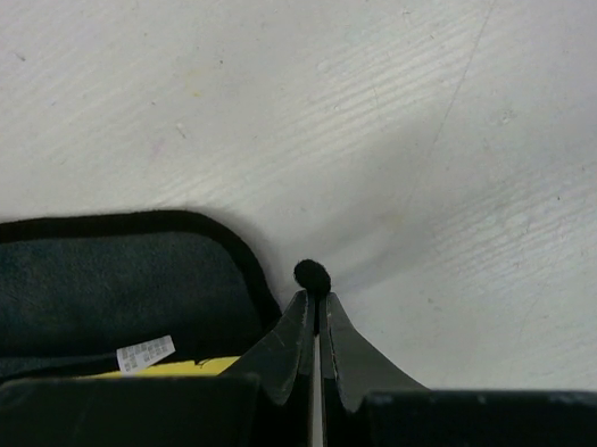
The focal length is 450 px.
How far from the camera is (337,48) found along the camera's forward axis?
18.0cm

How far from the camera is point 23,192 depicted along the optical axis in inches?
8.70

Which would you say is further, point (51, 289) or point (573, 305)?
point (51, 289)

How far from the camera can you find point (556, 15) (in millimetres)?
162

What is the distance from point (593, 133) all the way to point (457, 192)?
0.055 metres

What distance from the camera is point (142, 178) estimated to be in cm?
20.7

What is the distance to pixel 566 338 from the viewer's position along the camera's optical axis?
7.17 inches

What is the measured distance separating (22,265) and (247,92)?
0.145m

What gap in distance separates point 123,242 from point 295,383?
6.41 inches

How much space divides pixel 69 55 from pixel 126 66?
27mm

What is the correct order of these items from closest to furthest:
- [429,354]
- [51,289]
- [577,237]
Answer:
[577,237] → [429,354] → [51,289]

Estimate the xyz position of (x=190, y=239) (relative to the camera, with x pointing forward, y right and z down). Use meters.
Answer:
(0.207, -0.049, 0.007)

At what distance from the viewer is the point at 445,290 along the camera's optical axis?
0.620 ft

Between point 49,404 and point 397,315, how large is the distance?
17.6 centimetres

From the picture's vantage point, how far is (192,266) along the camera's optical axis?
21.0 cm

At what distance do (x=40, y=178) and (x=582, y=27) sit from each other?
0.782 ft

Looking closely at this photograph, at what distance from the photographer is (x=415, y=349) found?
0.196 meters

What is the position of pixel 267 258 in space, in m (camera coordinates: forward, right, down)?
(0.202, -0.014, 0.016)

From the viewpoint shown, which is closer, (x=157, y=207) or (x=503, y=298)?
(x=503, y=298)

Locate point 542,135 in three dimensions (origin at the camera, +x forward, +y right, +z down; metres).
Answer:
(0.170, 0.095, -0.034)

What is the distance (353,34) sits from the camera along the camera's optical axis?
0.178 metres

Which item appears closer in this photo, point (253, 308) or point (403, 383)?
point (403, 383)

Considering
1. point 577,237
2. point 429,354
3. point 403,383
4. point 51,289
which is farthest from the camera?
point 51,289
